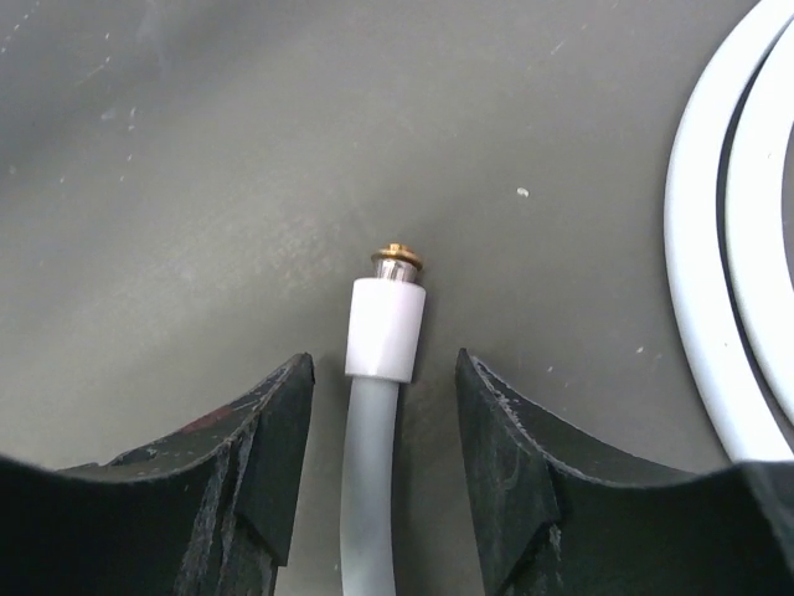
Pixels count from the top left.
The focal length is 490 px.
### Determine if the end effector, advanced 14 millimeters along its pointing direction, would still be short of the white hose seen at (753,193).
yes

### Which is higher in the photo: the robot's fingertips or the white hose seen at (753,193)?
the white hose seen at (753,193)

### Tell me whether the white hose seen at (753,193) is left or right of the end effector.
right

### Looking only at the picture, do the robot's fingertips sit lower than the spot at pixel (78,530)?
no

